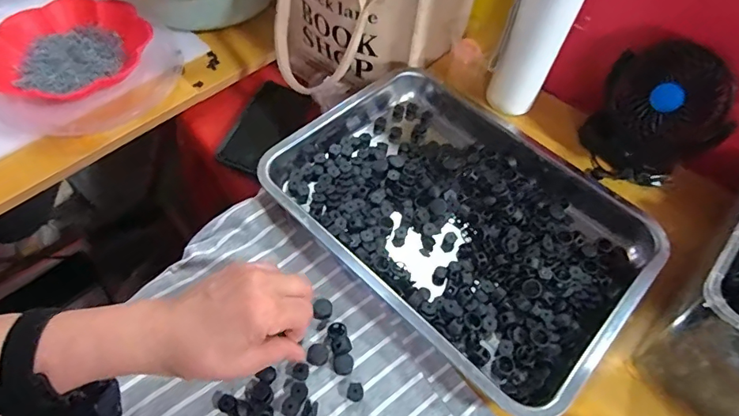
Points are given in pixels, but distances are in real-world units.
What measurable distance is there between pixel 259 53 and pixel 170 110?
0.16 m

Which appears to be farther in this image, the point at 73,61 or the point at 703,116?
the point at 73,61

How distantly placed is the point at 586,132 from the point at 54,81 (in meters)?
0.68

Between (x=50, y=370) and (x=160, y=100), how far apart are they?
40.3 cm

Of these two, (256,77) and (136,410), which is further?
(256,77)

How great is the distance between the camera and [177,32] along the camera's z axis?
686 mm

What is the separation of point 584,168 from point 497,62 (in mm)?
160

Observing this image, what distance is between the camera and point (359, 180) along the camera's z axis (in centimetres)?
50.6

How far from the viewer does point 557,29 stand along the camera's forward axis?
0.51 metres

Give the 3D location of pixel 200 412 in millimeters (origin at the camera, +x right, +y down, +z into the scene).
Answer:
(-135, 163, 377)

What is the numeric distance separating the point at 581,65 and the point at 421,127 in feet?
0.69

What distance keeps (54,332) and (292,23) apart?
0.49 m

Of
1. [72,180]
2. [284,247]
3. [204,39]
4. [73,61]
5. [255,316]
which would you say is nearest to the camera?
[255,316]

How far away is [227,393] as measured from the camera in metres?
0.38

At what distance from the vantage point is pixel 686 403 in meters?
0.41

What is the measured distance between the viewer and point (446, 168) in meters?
0.50

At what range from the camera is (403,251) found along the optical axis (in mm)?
476

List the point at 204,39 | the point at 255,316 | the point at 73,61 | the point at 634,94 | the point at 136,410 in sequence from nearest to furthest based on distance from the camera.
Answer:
the point at 255,316, the point at 136,410, the point at 634,94, the point at 73,61, the point at 204,39

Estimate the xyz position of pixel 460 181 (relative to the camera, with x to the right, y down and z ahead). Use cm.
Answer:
(9.6, -2.8, 50.9)

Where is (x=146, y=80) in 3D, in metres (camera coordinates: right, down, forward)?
(-0.305, -0.175, 0.636)

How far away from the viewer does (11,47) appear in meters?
0.61

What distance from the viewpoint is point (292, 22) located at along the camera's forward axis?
0.65 m

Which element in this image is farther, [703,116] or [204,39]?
[204,39]
